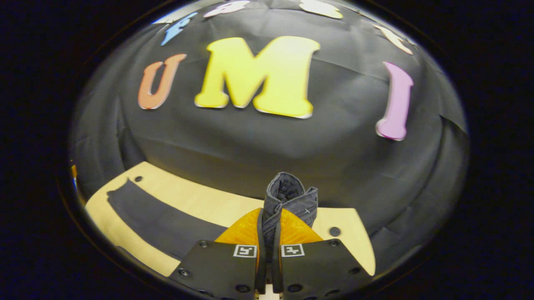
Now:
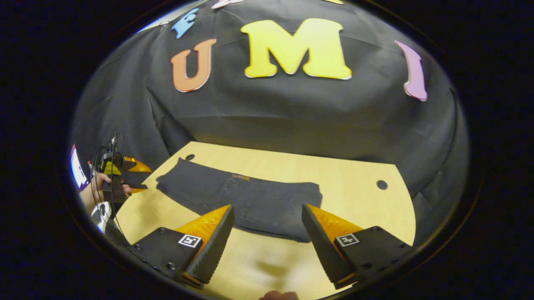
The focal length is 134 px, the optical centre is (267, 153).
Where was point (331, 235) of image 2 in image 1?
on the gripper
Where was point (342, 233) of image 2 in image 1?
on the gripper
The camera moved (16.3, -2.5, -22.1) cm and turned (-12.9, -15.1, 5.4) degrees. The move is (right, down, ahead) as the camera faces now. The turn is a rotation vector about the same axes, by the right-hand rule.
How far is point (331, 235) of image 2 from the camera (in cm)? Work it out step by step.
Same point in image 1: it moves with the camera, so can't triangulate
Estimated depth: about 7.7 cm
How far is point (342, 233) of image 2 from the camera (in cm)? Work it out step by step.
Same point in image 1: it moves with the camera, so can't triangulate
Estimated depth: about 7.6 cm
